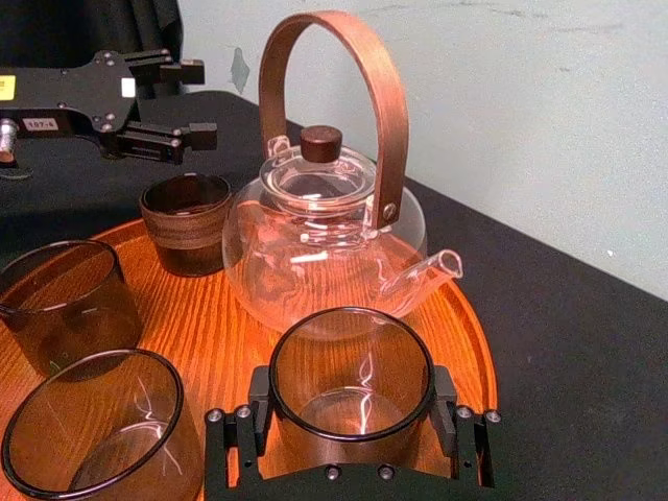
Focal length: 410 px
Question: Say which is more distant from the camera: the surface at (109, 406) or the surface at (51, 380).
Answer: surface at (109, 406)

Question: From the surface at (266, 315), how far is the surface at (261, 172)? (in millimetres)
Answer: 92

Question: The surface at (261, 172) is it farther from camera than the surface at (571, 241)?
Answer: no

